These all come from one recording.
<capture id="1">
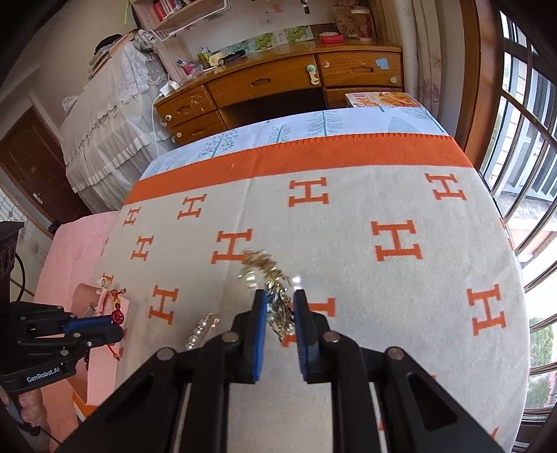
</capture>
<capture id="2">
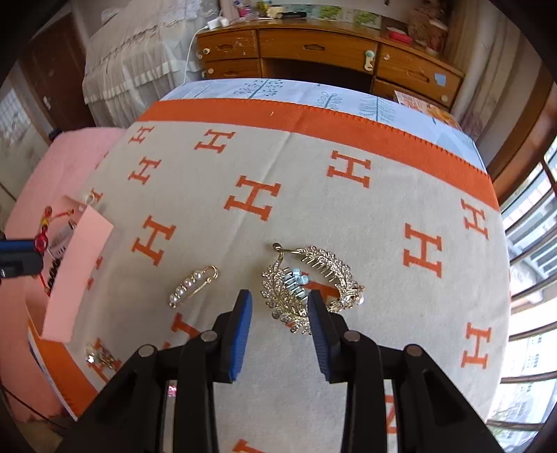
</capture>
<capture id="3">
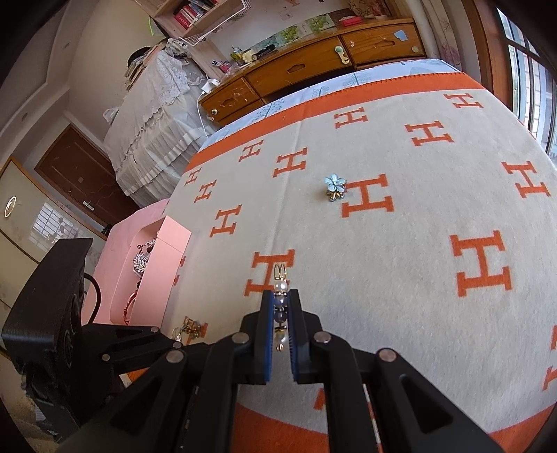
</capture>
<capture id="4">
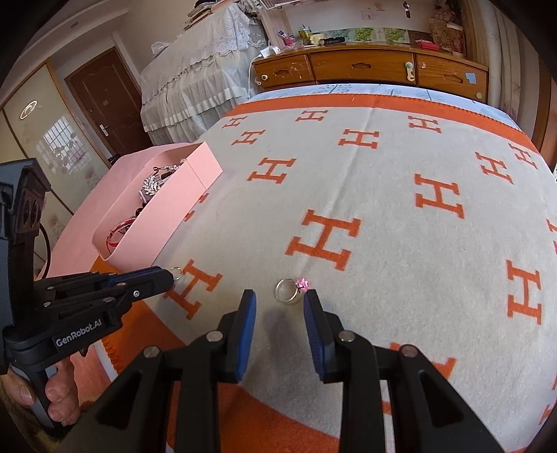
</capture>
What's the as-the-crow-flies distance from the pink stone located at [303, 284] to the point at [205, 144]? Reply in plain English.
The pink stone located at [303, 284] and the point at [205, 144] sit about 19.9 centimetres from each other.

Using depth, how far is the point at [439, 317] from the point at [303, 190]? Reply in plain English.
Straight-line distance, the point at [439, 317] to the point at [303, 190]: 15.3 centimetres.

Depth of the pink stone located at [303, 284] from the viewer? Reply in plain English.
The pink stone located at [303, 284] sits 13.5 centimetres from the camera.

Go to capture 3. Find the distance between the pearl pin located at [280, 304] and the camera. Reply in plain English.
From the lens, the pearl pin located at [280, 304] is about 11.5 centimetres away.

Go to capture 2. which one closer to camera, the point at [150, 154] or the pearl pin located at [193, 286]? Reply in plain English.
Of the point at [150, 154] and the pearl pin located at [193, 286], the shallower in depth is the pearl pin located at [193, 286].

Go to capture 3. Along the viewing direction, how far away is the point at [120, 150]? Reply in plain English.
The scene depth at the point at [120, 150] is 150.0 centimetres.

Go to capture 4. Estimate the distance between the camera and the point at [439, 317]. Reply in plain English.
The range from the camera to the point at [439, 317] is 9.4 centimetres.

